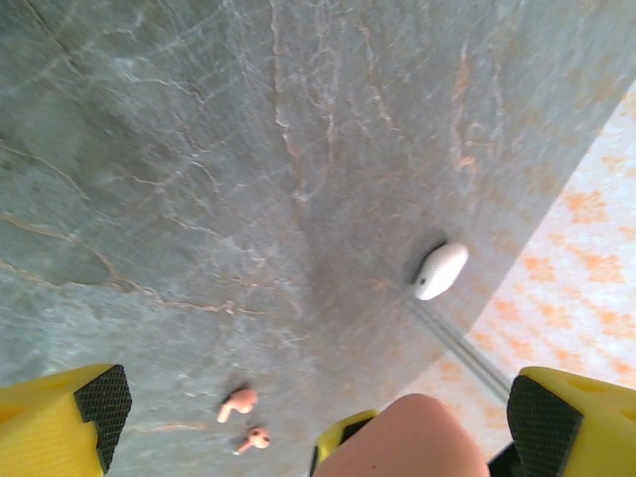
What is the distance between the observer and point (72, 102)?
0.095 m

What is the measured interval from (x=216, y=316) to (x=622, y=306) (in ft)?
1.928

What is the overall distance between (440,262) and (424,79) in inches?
7.37

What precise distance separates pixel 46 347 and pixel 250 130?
0.107 metres

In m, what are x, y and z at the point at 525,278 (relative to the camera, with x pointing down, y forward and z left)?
(0.066, 0.654, -0.357)

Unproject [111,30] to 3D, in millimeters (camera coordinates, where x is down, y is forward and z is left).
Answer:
(-49, 91, 47)

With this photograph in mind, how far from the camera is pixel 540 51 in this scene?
22.8cm

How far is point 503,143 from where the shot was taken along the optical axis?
0.284 metres

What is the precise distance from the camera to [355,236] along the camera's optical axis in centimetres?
23.3

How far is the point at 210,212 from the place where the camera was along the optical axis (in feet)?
0.484

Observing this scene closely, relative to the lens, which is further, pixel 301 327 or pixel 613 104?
pixel 613 104

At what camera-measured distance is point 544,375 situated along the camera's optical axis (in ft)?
0.268

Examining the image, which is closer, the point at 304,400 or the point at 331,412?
the point at 304,400

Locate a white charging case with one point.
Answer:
(439, 270)

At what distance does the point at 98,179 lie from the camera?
11.2 centimetres

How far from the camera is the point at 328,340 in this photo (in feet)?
1.057

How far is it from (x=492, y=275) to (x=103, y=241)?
0.585m
